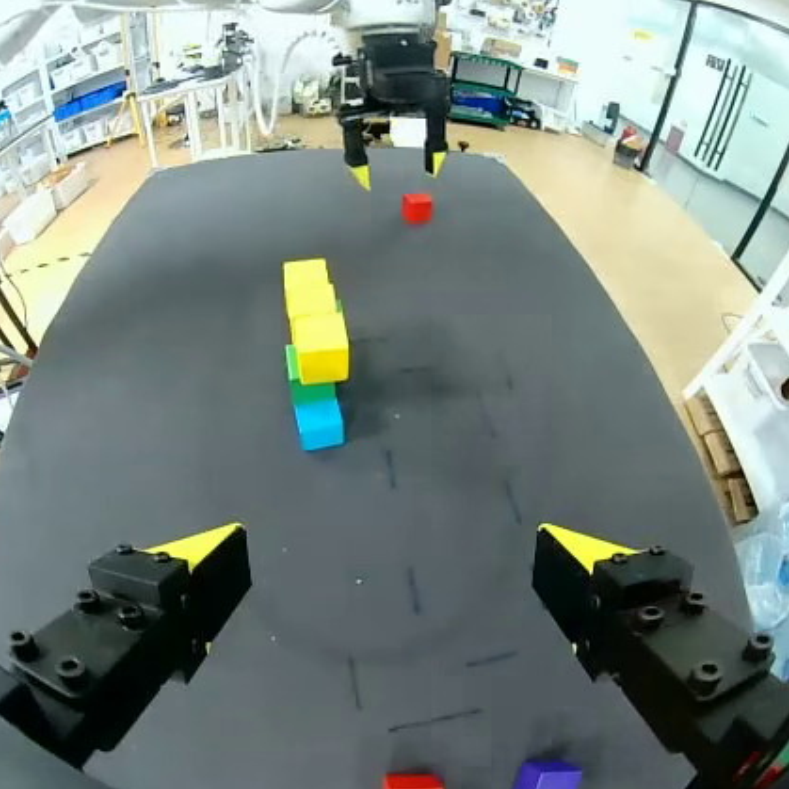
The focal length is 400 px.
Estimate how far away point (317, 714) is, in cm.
17.5
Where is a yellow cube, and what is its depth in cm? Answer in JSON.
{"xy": [321, 338], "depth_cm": 22.9}
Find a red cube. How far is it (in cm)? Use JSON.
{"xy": [417, 206], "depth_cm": 46.6}
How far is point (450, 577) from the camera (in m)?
0.238
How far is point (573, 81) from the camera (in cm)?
279.3
